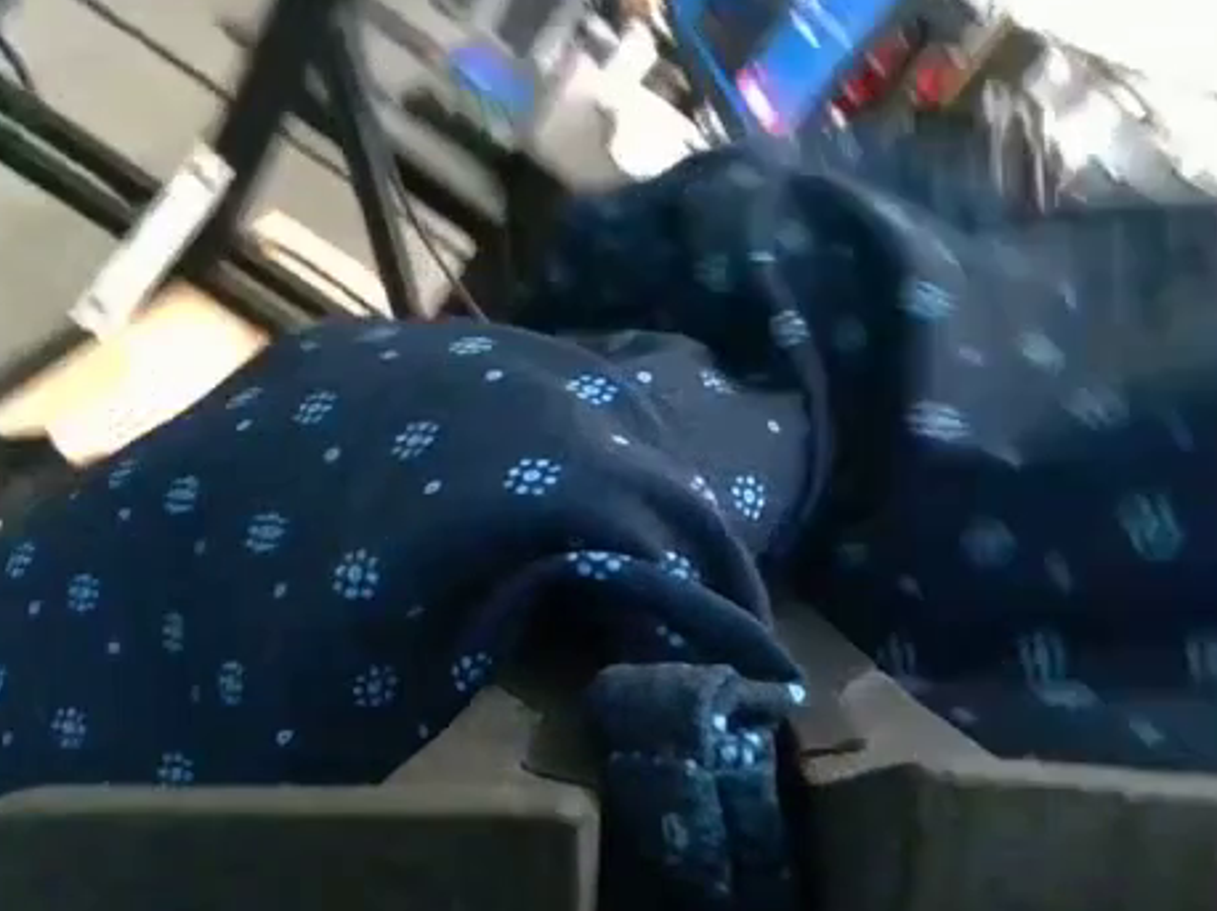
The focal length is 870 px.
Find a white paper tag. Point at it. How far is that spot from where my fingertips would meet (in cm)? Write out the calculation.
Where the fingertips would meet: pixel (628, 615), depth ≈ 10.9 cm
White paper tag: pixel (128, 277), depth ≈ 58.3 cm
Ahead = object depth - fingertip depth = 58.3 - 10.9 = 47.4 cm
Right of the fingertips ≈ -29.3 cm
Down from the fingertips ≈ -14.8 cm
Straight-line distance = √(ahead² + right² + down²) = √(47.4² + (-29.3)² + (-14.8)²) = 57.7 cm
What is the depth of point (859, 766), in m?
0.060
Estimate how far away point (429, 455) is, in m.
0.106
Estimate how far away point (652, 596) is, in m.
0.088
